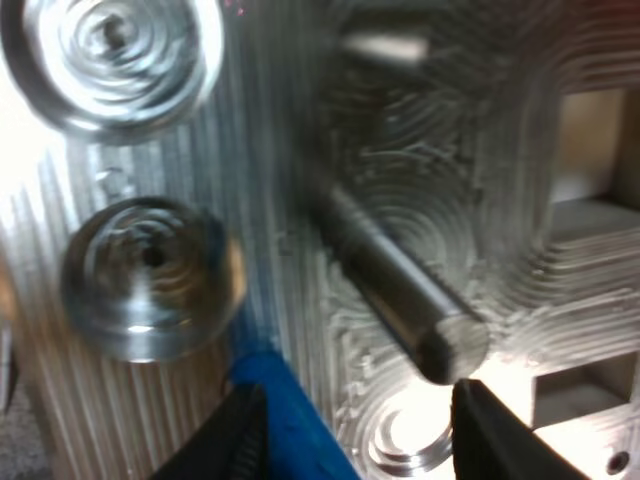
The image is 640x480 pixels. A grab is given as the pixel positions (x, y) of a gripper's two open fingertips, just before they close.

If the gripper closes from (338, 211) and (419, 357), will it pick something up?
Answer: Yes

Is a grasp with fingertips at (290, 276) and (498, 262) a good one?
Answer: Yes

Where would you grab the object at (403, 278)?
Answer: [[332, 334], [458, 228]]

